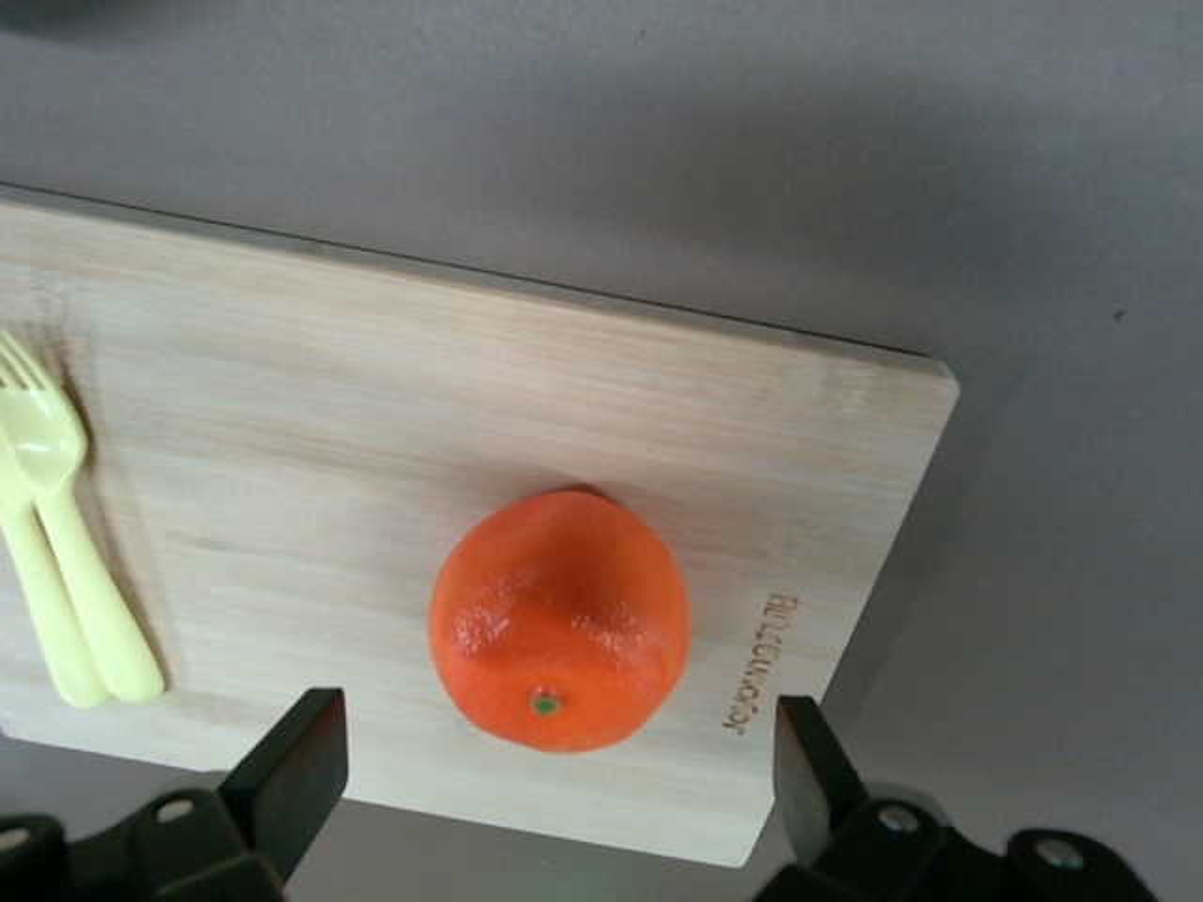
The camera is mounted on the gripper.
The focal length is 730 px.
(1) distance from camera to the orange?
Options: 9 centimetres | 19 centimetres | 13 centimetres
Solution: 19 centimetres
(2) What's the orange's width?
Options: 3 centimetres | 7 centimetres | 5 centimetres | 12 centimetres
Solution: 7 centimetres
